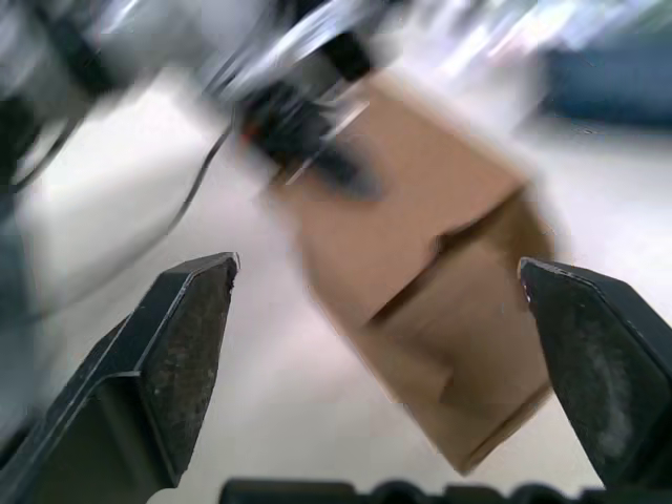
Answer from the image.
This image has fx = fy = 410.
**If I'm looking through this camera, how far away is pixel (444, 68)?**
approx. 470 mm

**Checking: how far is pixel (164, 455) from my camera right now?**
approx. 67 mm

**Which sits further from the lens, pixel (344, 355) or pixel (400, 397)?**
pixel (344, 355)

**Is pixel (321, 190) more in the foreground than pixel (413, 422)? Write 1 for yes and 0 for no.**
0

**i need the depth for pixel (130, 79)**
approx. 233 mm

